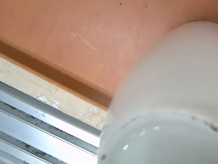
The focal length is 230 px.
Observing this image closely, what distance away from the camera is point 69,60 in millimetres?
200

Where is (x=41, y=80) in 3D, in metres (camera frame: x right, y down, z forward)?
(-0.052, -0.001, 0.223)

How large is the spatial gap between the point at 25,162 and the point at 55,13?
145mm

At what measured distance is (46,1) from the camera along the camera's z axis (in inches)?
7.63

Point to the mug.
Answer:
(184, 124)

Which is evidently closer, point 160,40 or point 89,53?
point 160,40

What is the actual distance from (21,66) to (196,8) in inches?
5.50

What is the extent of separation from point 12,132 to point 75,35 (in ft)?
0.388

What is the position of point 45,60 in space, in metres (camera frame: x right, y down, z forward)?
(-0.046, -0.017, 0.210)

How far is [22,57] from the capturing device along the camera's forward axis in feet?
0.697

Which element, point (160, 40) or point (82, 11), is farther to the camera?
point (82, 11)

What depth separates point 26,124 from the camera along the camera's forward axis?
0.246 m

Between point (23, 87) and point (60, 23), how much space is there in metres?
0.070

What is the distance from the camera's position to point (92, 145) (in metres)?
0.222

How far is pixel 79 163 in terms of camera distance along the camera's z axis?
9.20 inches

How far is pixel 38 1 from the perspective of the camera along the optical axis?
0.647ft

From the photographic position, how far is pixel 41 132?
0.241m
